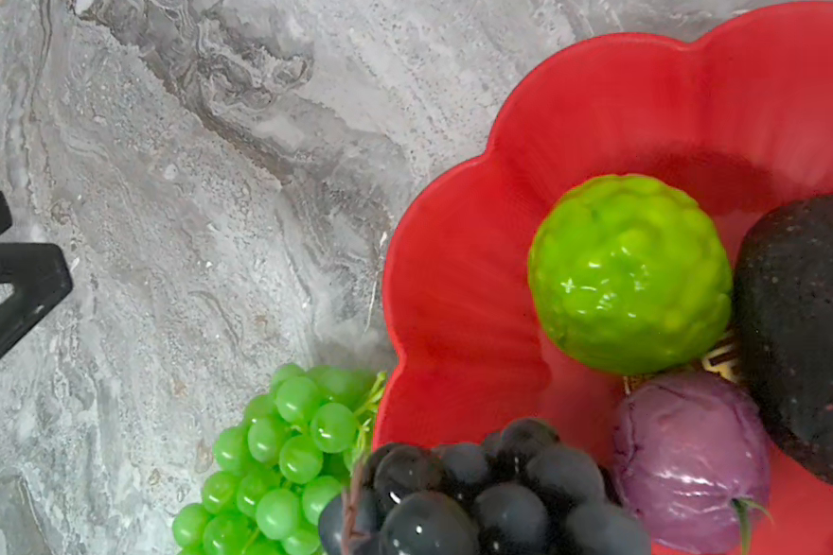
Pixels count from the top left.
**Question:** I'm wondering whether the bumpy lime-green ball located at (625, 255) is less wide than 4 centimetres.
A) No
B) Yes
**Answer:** A

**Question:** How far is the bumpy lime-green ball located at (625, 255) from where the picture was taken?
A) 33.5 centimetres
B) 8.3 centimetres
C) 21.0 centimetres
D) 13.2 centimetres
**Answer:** C

